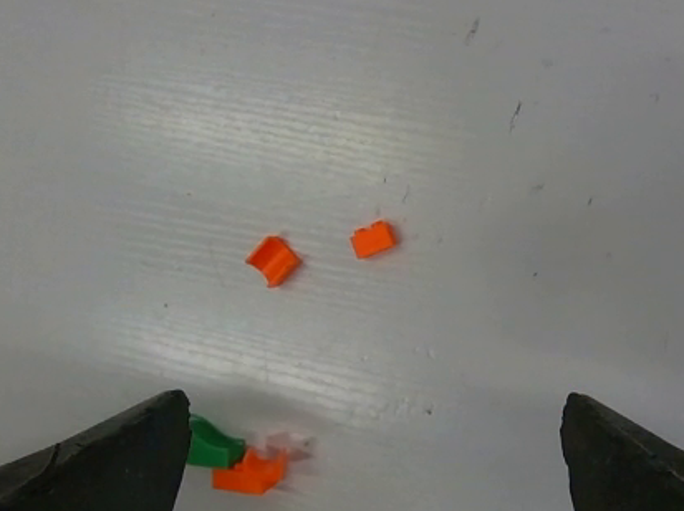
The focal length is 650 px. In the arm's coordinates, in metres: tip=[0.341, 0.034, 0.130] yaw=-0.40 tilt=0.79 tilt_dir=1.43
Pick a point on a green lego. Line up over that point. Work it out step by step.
Green lego: pixel (214, 450)
Spot straight below the gripper: (462, 339)
Gap right in the image ≈ -0.107 m
Gap up in the image ≈ -0.051 m
Image right, in the arm's axes = (cos(yaw), sin(yaw)) = (cos(-0.40), sin(-0.40)) = (0.921, -0.389)
Image up, in the arm's axes = (-sin(yaw), cos(yaw)) = (0.389, 0.921)
Move = gap right × image right + gap up × image up = -0.107 × (0.921, -0.389) + (-0.051) × (0.389, 0.921) = (-0.118, -0.005) m
Goal = tip + move = (0.341, 0.034) + (-0.118, -0.005) = (0.223, 0.029) m
Distance to move = √((-0.118)² + (-0.005)²) = 0.118 m
Lined up before the move (within 0.02 m)? 0.118 ≥ 0.02, so no
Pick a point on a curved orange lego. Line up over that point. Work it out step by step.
Curved orange lego: pixel (274, 257)
Spot straight below the gripper: (462, 339)
Gap right in the image ≈ -0.079 m
Gap up in the image ≈ 0.034 m
Image right, in the arm's axes = (cos(yaw), sin(yaw)) = (cos(-0.40), sin(-0.40)) = (0.921, -0.389)
Image up, in the arm's axes = (-sin(yaw), cos(yaw)) = (0.389, 0.921)
Move = gap right × image right + gap up × image up = -0.079 × (0.921, -0.389) + 0.034 × (0.389, 0.921) = (-0.060, 0.062) m
Goal = tip + move = (0.341, 0.034) + (-0.060, 0.062) = (0.281, 0.096) m
Distance to move = √((-0.060)² + 0.062²) = 0.086 m
Lined up before the move (within 0.02 m)? 0.086 ≥ 0.02, so no
